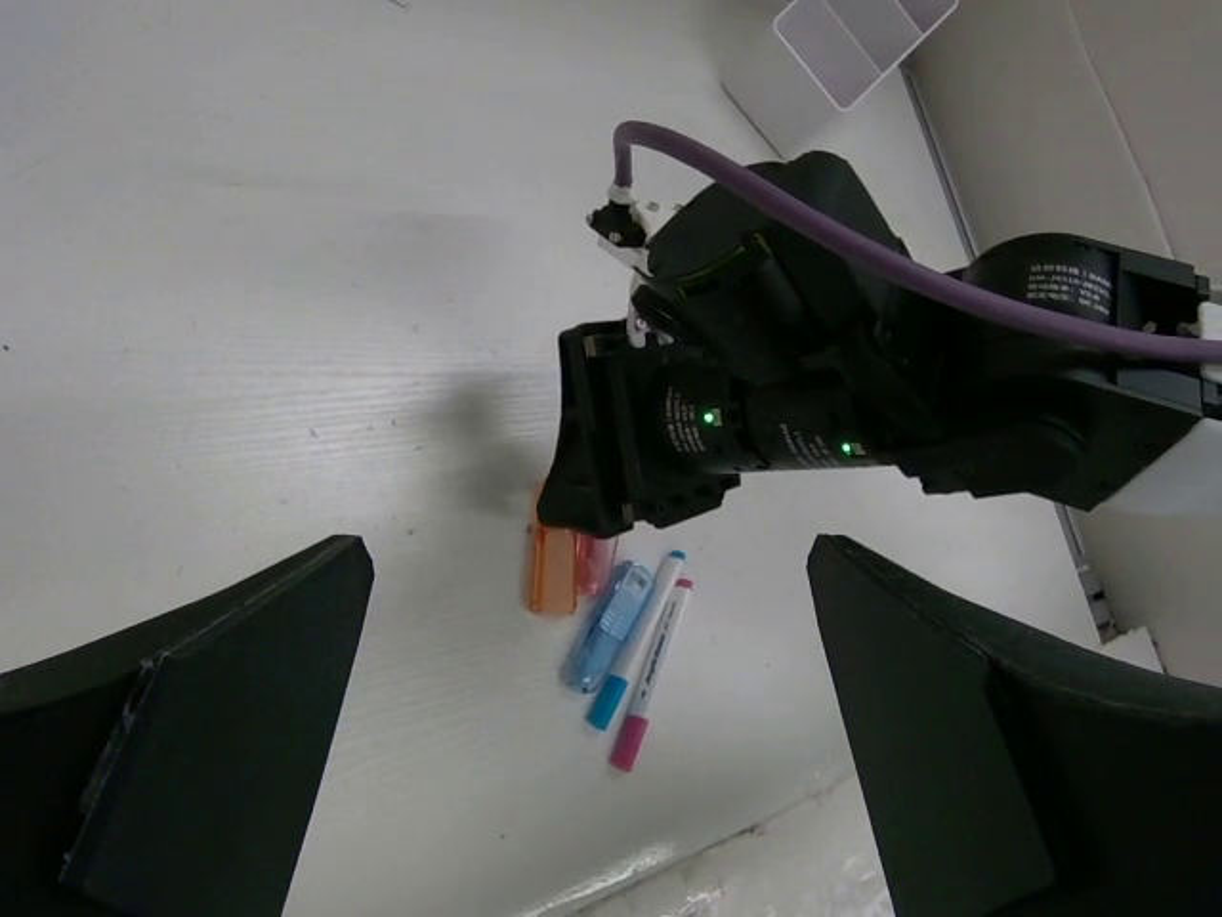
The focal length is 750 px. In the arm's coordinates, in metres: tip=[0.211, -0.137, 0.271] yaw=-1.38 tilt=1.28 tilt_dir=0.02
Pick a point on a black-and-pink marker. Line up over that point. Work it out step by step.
Black-and-pink marker: pixel (631, 740)
Spot straight below the gripper: (342, 664)
Offset right in the image ≈ 0.163 m
Offset up in the image ≈ -0.036 m
Image right, in the arm's axes = (cos(yaw), sin(yaw)) = (cos(-1.38), sin(-1.38)) = (0.190, -0.982)
Image up, in the arm's axes = (-sin(yaw), cos(yaw)) = (0.982, 0.190)
Move = offset right × image right + offset up × image up = 0.163 × (0.190, -0.982) + (-0.036) × (0.982, 0.190) = (-0.004, -0.167) m
New position = tip + move = (0.211, -0.137) + (-0.004, -0.167) = (0.207, -0.304) m
Length of the move = √((-0.004)² + (-0.167)²) = 0.167 m
Already lined up (within 0.02 m)? 0.167 ≥ 0.02, so no
